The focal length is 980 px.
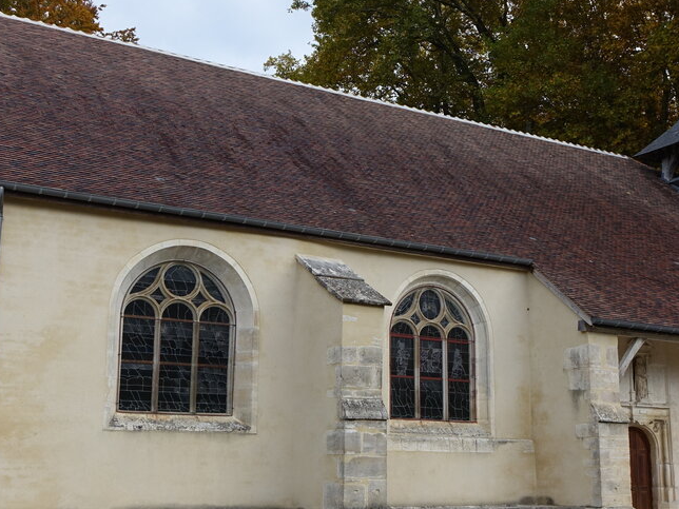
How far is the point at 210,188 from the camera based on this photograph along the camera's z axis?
1442 cm

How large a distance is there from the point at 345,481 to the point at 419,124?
9911mm

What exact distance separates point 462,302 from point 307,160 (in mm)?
3583

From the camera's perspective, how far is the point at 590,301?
15708 millimetres

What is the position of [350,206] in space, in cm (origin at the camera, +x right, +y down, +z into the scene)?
(18, -78, 1583)

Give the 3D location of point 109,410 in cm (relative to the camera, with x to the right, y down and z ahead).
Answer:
(-297, 201, 1277)

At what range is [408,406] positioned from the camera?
1545 cm

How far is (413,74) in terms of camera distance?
31305mm

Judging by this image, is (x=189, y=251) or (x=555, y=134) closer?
(x=189, y=251)

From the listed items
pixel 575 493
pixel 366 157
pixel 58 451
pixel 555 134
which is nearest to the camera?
pixel 58 451

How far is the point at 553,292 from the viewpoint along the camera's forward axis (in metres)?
16.1

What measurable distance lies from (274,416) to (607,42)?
18.7 m

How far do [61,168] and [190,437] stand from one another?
400 centimetres

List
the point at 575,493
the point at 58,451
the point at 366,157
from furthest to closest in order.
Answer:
the point at 366,157 → the point at 575,493 → the point at 58,451

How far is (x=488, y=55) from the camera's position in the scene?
3104cm

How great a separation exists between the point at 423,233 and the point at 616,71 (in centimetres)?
1533

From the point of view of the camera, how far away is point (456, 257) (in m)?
15.9

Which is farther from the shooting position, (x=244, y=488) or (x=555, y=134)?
(x=555, y=134)

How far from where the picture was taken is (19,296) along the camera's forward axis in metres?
12.4

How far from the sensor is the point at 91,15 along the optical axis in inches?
1152

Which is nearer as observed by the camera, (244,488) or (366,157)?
(244,488)

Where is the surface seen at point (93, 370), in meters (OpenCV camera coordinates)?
(-3.17, 1.49, 12.74)

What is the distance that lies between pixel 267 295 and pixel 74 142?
350cm
